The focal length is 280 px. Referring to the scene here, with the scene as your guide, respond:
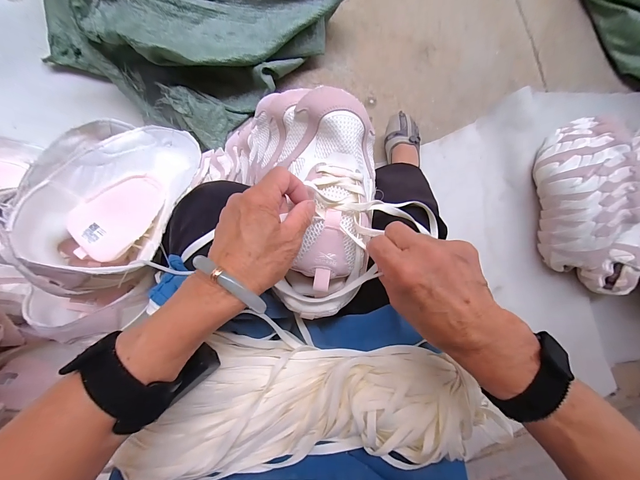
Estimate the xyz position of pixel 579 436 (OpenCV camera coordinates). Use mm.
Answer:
(168, 127, 183)

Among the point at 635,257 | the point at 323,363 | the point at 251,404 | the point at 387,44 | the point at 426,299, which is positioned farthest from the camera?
the point at 387,44

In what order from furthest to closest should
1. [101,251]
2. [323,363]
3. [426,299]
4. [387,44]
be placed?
[387,44] → [101,251] → [323,363] → [426,299]

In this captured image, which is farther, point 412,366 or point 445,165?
point 445,165

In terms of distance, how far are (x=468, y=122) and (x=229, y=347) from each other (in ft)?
2.86

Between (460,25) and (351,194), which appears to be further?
(460,25)

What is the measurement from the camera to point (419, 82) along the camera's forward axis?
0.81 meters

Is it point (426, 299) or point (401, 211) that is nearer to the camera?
point (426, 299)

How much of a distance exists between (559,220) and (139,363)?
34.49 inches

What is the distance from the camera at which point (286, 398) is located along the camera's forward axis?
0.28 metres

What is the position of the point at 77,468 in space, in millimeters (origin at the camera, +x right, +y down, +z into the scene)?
(-134, 126, 156)

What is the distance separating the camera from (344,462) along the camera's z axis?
269 mm

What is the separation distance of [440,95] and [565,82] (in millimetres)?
443

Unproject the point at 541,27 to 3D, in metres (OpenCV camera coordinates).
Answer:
(0.695, -0.666, 0.885)

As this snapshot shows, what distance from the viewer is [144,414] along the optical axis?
0.19 m

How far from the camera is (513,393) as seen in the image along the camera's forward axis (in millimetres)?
191

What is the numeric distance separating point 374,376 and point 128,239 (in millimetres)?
339

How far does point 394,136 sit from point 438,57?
1.129ft

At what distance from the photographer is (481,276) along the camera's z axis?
0.21m

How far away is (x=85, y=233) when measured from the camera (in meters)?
0.36

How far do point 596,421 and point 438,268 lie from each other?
0.14m

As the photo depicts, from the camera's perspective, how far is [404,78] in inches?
31.73

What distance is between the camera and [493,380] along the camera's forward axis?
197 mm
